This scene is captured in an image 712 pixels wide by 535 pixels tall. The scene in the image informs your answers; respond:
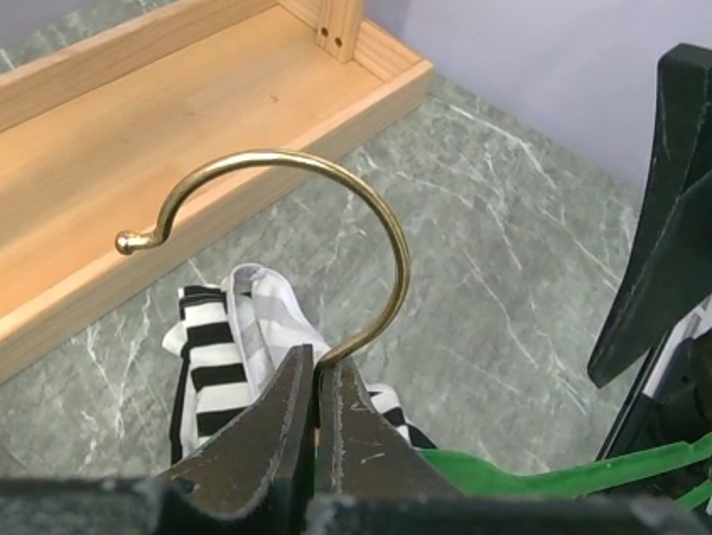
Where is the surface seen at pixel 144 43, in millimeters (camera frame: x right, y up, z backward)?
(-218, 231, -683)

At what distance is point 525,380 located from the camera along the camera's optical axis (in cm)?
56.4

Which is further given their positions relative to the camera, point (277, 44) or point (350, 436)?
point (277, 44)

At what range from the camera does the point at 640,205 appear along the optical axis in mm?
717

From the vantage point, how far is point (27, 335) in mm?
473

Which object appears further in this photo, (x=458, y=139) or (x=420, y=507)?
(x=458, y=139)

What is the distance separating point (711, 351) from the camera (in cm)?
46.6

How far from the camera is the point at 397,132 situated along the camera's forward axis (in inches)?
28.21

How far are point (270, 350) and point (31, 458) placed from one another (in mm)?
185

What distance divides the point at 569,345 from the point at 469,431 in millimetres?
135

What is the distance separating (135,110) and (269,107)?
134mm

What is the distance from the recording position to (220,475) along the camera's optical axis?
0.078 meters

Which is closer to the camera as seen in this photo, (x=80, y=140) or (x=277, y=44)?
(x=80, y=140)

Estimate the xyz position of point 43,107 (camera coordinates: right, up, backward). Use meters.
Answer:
(-0.301, 0.154, -0.634)

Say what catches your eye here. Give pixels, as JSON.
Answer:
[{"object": "brass hook", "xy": [400, 257]}]

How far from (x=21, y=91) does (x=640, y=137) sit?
624 mm

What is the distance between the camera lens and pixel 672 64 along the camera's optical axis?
21.5 centimetres

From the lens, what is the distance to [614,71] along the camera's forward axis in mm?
689
